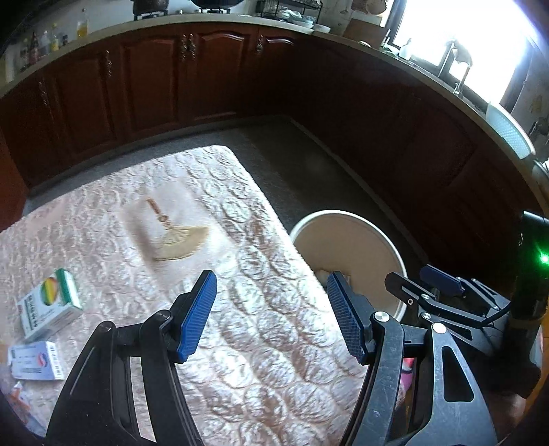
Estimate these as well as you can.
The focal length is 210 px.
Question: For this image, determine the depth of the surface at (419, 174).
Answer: 85.7 cm

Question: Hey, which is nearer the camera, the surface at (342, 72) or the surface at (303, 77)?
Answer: The surface at (342, 72)

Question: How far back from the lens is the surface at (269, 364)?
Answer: 15.9 cm

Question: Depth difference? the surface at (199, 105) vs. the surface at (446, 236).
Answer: 27.2 cm

